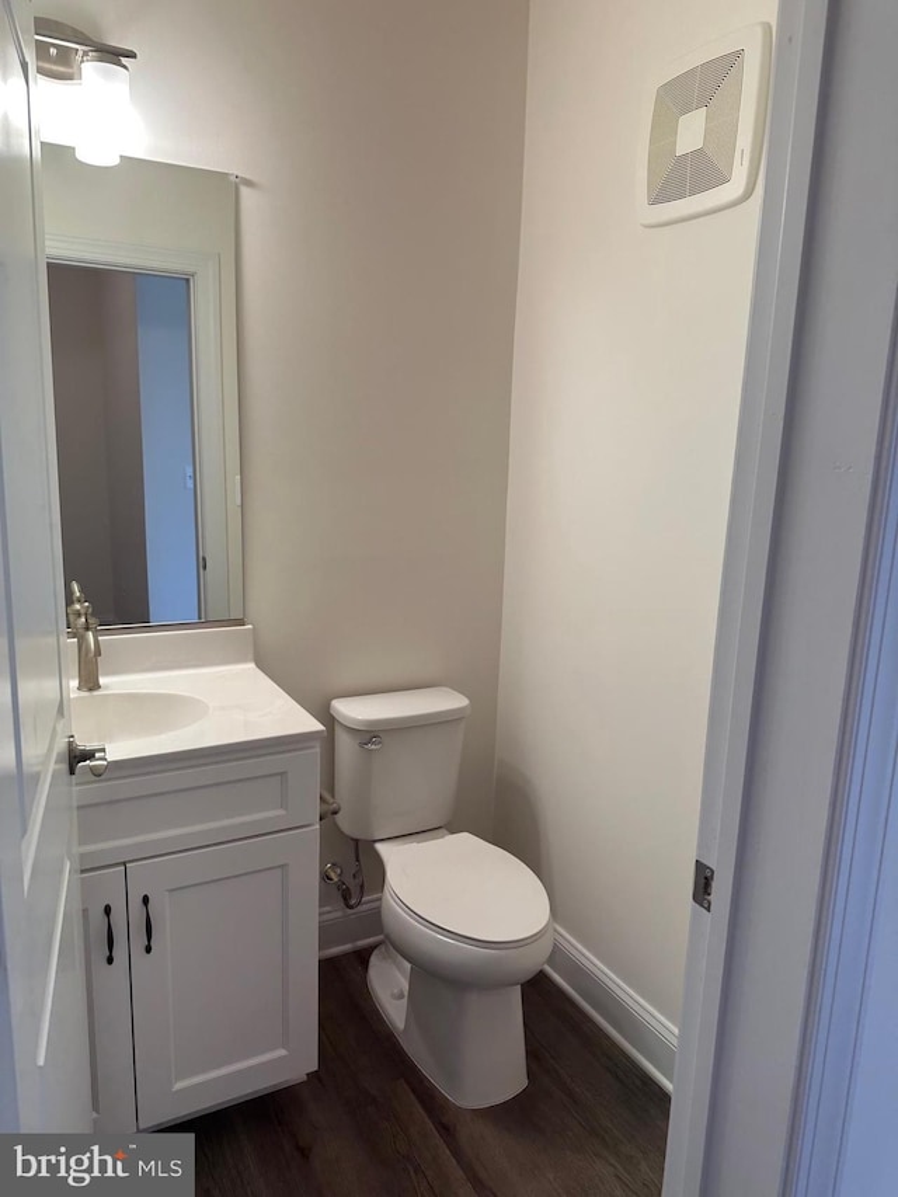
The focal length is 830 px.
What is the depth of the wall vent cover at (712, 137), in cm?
160.0
